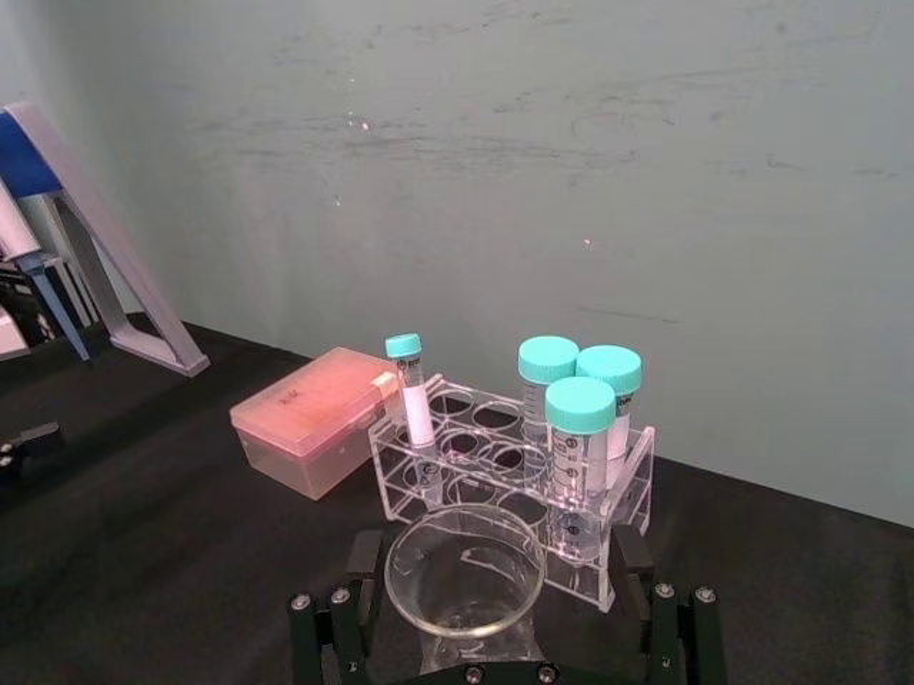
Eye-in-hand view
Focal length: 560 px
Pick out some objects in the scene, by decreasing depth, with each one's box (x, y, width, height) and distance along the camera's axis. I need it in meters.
1. pipette stand: [0, 103, 210, 274], 0.505 m
2. pipette stand: [368, 375, 288, 237], 0.400 m
3. pink plastic box: [230, 348, 168, 151], 0.387 m

